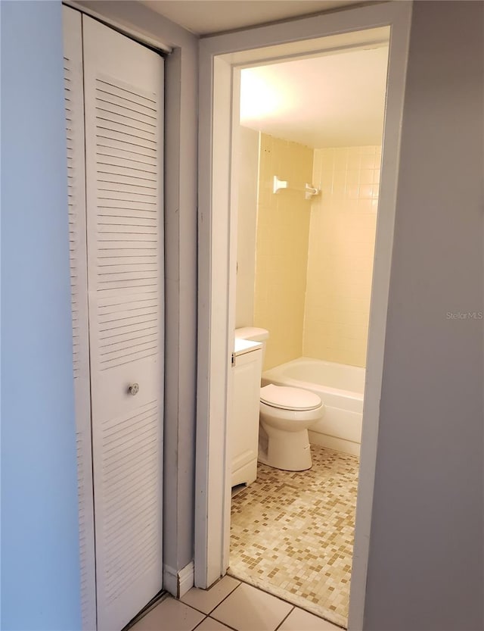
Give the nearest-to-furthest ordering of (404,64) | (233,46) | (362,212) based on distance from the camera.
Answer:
1. (404,64)
2. (233,46)
3. (362,212)

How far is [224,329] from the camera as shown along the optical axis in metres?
2.02

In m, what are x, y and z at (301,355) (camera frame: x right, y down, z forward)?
(0.54, 0.36, 4.43)

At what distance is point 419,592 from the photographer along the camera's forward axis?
1.62 m

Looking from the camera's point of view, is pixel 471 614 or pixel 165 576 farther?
pixel 165 576

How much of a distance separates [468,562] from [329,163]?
10.8ft

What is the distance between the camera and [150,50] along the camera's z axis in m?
1.67

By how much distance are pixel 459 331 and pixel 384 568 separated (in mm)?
852

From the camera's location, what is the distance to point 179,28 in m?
1.69

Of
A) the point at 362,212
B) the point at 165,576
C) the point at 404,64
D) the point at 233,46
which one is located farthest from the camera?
the point at 362,212

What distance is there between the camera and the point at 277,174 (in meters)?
3.68

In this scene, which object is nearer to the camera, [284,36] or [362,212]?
[284,36]

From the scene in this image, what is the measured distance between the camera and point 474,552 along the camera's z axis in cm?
152

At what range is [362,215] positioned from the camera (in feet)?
13.3

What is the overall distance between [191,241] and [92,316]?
1.67 ft

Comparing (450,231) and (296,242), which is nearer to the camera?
(450,231)

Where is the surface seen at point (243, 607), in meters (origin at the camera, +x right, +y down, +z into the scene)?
(0.01, 1.20, 2.02)

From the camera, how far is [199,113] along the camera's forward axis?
182cm

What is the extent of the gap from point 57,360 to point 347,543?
2.13 m

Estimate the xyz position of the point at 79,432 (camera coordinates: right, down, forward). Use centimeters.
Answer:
(-52, 38, 158)

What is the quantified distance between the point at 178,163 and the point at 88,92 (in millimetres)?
397

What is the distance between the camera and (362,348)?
4.16m

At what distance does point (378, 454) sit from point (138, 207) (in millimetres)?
1170
